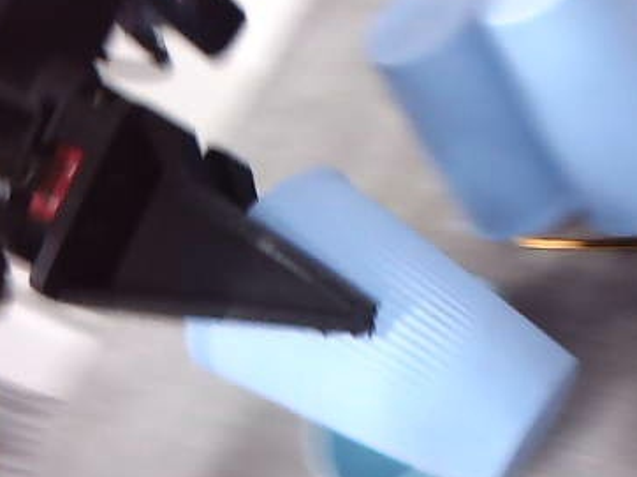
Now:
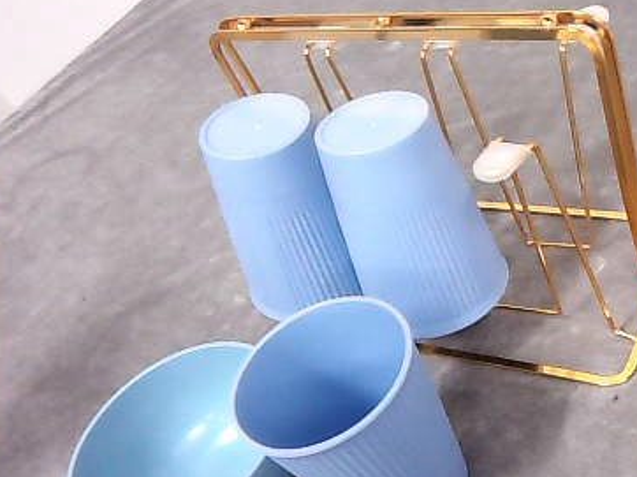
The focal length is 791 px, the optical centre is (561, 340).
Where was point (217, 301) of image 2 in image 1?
[438, 232]
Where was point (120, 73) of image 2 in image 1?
[325, 17]
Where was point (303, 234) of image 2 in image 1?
[494, 136]
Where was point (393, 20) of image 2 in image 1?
out of view
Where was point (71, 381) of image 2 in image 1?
hidden
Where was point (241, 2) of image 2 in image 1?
out of view
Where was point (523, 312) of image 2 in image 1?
out of view
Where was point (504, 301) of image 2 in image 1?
out of view
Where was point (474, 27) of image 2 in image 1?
out of view
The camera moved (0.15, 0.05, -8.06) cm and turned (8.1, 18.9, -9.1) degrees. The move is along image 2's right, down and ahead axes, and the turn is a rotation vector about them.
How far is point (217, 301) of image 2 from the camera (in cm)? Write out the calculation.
Match in image 1: (438, 232)
Lens distortion: small
Without the rotation = (438, 232) rotated by (-8.1, -18.9, 9.1) degrees = (162, 297)
Shift in x = 162 - 217 = -55 px
Pixels from centre = 162 - 561 = -399 px
Depth = (focal length * move right - pixels from centre * move ahead) / shift = (791 * 0.15 - (-399) * (-8.06)) / (-55) = (118.65 - 3215.94) / (-55) = -3097.29 / (-55) = 56.3 cm
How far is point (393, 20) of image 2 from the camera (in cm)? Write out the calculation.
Match in image 1: out of view, so can't triangulate
Depth: about 37.0 cm
